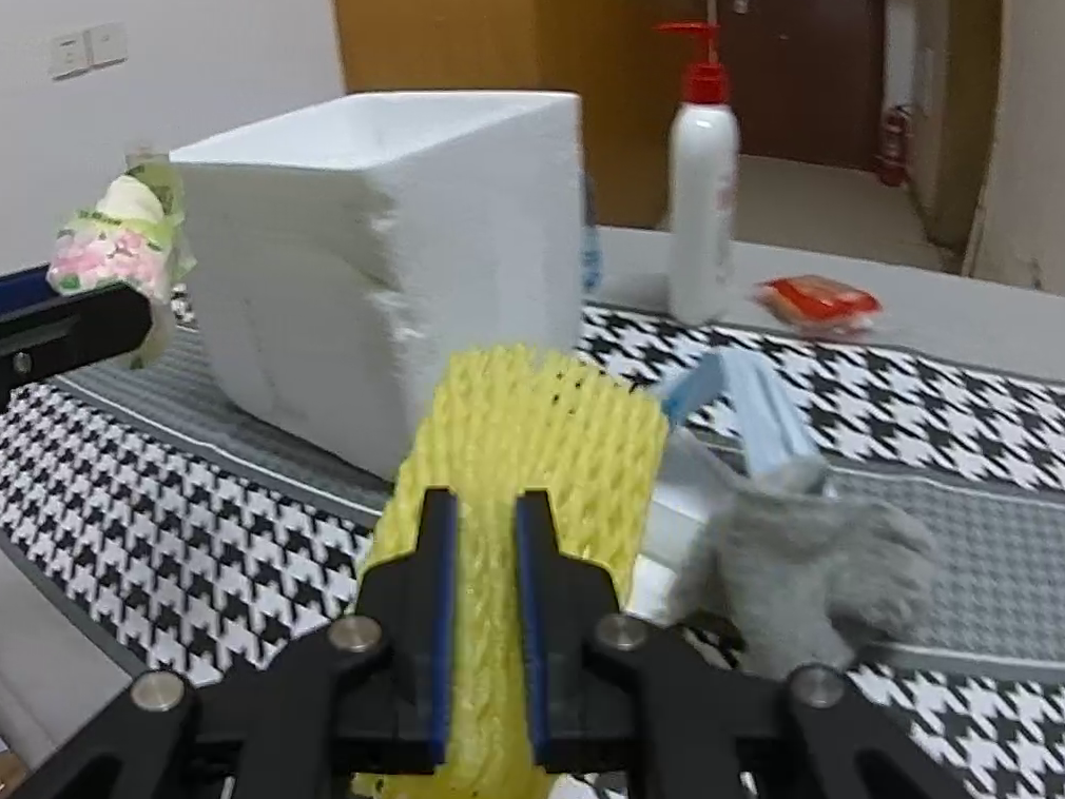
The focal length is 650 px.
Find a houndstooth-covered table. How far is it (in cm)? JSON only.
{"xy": [1009, 468], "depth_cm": 25.9}
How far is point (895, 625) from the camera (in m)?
0.179
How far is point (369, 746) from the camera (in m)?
0.064
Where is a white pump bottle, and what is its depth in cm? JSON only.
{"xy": [698, 215], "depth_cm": 38.5}
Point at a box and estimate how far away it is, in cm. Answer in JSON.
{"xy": [399, 257], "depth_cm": 24.9}
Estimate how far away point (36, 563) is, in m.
0.269
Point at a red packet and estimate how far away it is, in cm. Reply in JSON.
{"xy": [819, 299], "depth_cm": 39.3}
